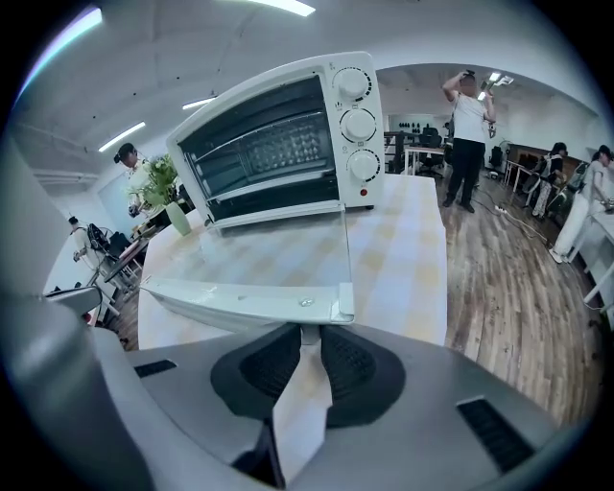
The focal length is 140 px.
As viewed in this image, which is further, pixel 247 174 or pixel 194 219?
pixel 194 219

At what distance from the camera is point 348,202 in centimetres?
25.9

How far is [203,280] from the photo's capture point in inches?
9.08

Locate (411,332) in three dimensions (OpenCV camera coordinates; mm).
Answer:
(95, 80, 111)

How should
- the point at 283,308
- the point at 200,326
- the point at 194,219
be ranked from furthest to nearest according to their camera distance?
the point at 194,219, the point at 200,326, the point at 283,308

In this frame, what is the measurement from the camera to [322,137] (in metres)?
0.380

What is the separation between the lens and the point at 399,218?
25.8 centimetres

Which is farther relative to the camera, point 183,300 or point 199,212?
point 199,212

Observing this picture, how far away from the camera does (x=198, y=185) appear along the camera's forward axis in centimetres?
28.4

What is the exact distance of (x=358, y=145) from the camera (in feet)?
0.620

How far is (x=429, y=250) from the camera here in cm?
18.1

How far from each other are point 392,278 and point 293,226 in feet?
0.712

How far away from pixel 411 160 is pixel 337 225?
3851 mm

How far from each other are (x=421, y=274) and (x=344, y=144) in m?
0.215

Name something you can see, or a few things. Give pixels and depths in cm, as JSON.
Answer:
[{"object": "handle", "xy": [250, 306], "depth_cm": 11.6}]

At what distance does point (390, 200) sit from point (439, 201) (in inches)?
98.68

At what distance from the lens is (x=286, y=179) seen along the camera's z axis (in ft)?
0.861

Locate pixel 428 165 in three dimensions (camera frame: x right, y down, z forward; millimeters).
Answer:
(2950, -2094, 2771)
